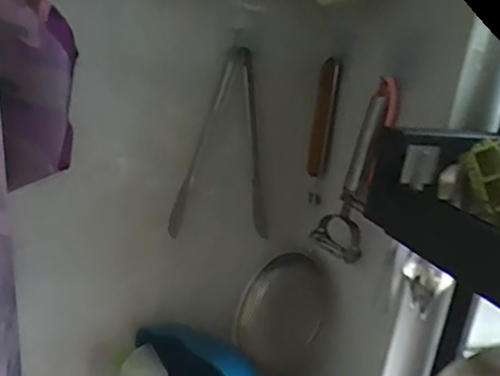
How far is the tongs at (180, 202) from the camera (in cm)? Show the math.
Opposite edges: (244, 47), (173, 238)
True span parallel to the image plane: about 25.2 cm
Span in the image = sqrt((244 - 173)^2 + (238 - 47)^2) = 204 px
Focal length: about 540 px
Depth = focal length * true span / span in the image = 540 * 25.2 / 204 = 66.7 cm
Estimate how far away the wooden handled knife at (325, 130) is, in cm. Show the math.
Opposite edges: (332, 57), (309, 203)
True span parallel to the image plane: about 17.8 cm
Span in the image = sqrt((332 - 309)^2 + (203 - 57)^2) = 148 px
Depth = focal length * true span / span in the image = 540 * 17.8 / 148 = 64.9 cm
